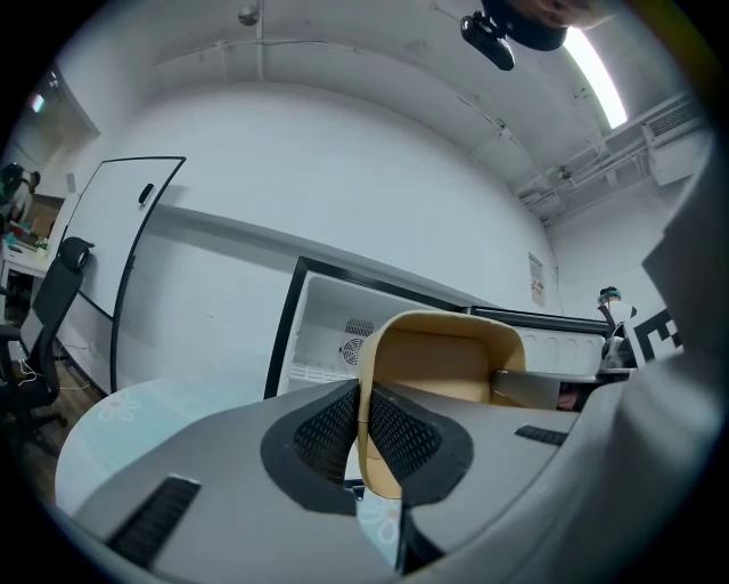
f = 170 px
The camera's distance to point (483, 163) is greater than its distance to point (477, 227) by 0.236 metres.
Measured from the camera, the closer of point (435, 413) and point (374, 145) is point (435, 413).
Checking point (310, 232) against point (517, 362), the farther from the camera turns out to be point (310, 232).
The scene depth at point (473, 259) is 1.154 metres.
The distance from point (483, 163) to point (435, 413) is 2.458 metres.
